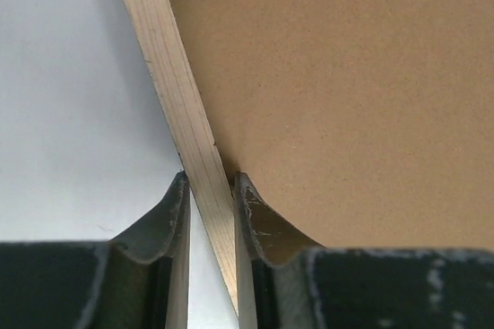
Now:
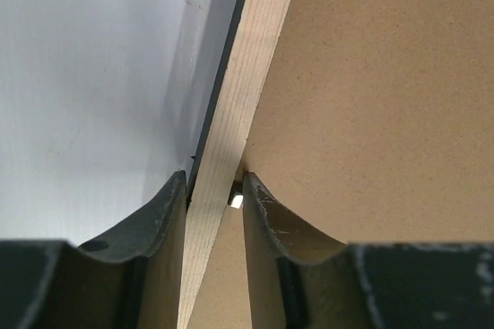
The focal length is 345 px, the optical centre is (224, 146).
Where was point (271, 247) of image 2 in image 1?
on the gripper
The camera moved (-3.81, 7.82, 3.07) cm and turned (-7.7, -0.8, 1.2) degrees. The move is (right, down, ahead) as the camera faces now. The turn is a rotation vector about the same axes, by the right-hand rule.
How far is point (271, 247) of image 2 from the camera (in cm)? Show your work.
In image 1: it moves with the camera, so can't triangulate
Estimated depth ≈ 7.4 cm
